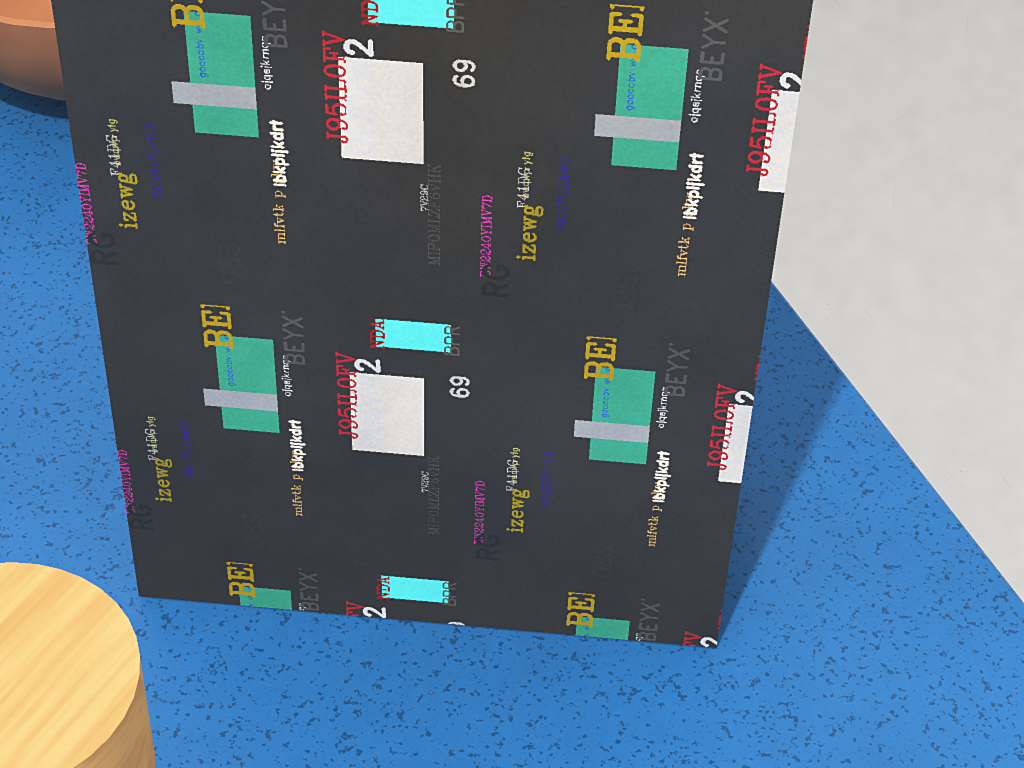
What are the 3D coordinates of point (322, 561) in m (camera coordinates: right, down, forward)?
(-0.046, 0.043, 0.500)

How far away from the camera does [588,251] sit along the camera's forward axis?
1.398 feet

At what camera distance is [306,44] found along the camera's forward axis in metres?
0.397

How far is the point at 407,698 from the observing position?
49.6cm

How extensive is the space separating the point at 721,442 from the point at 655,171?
3.00 inches

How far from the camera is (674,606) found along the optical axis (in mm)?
499

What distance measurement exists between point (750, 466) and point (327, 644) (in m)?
0.126

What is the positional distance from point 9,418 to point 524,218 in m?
0.200

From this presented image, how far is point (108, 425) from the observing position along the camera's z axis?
0.559 metres

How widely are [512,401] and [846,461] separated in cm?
13.5

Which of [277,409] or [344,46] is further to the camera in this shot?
[277,409]

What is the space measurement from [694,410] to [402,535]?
0.081 metres

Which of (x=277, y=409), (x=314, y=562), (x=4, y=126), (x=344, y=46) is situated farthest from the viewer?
(x=4, y=126)

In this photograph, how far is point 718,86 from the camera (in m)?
0.395

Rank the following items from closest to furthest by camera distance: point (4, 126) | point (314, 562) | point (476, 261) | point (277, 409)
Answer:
1. point (476, 261)
2. point (277, 409)
3. point (314, 562)
4. point (4, 126)

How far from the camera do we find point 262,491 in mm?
485

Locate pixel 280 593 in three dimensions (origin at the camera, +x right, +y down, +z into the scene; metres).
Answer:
(-0.057, 0.051, 0.510)

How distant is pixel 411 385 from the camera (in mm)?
457

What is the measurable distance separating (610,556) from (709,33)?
14.8cm

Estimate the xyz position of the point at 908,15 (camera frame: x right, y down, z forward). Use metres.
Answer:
(0.430, -0.399, 2.255)

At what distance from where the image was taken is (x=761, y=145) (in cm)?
40.4
